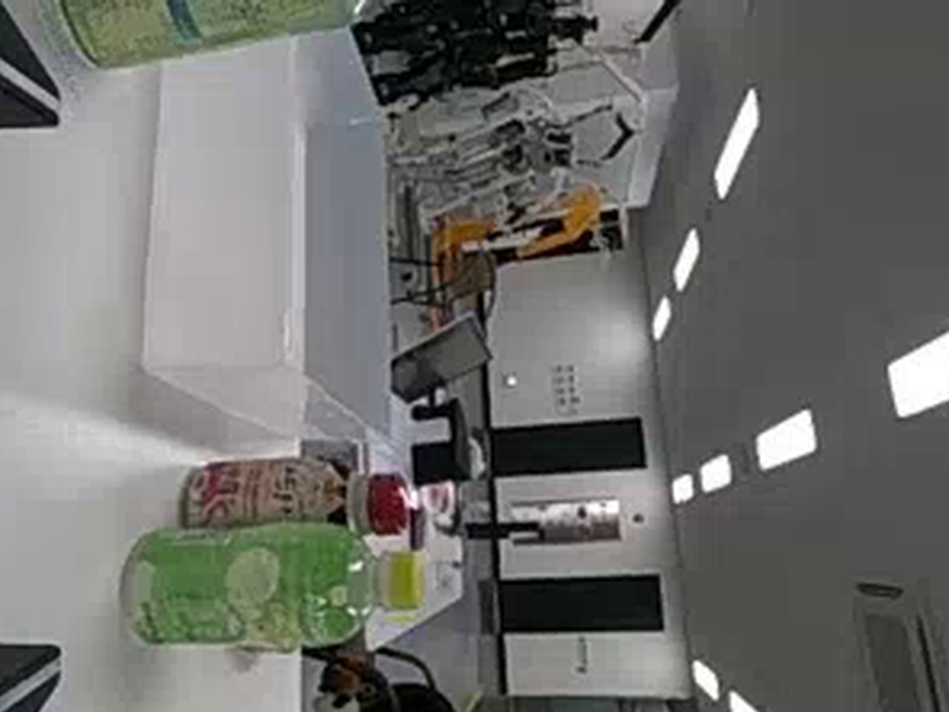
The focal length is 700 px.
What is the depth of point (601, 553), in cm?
730.3
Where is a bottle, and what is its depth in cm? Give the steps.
Location: (277, 585)
Opposite edges: (123, 586), (421, 586)
Span in pixels = 421 - 123 = 298 px
Physical span: about 15.7 cm
Depth = focal length * physical span / span in pixels = 700 * 15.7 / 298 = 36.9 cm
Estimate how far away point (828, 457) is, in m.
4.110
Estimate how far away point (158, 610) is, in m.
0.361
